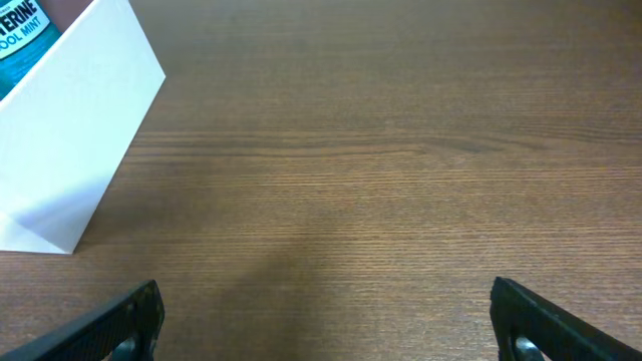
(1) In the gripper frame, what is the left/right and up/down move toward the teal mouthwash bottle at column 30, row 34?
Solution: left by 20.8 cm / up by 6.9 cm
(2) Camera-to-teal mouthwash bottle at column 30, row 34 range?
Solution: 23.2 cm
